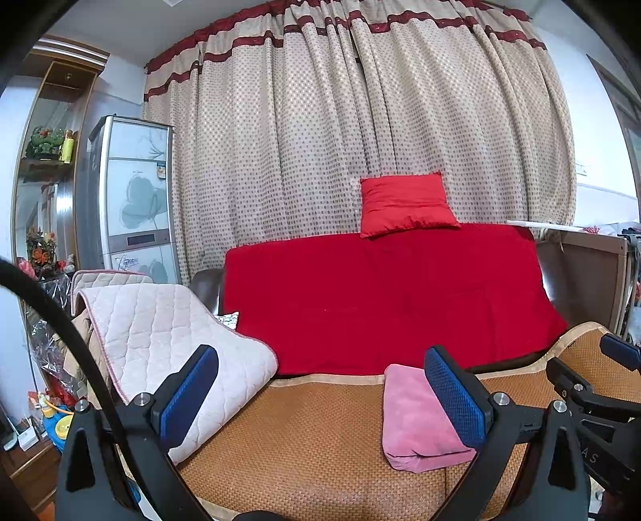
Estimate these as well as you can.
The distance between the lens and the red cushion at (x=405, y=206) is 961 millimeters.
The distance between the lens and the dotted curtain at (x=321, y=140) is 1109 millimeters.
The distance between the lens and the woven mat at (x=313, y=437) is 491 millimeters.
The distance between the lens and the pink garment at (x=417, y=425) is 395 millimeters.
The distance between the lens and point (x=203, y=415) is 483 millimeters.
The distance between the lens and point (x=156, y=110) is 1249 millimeters.
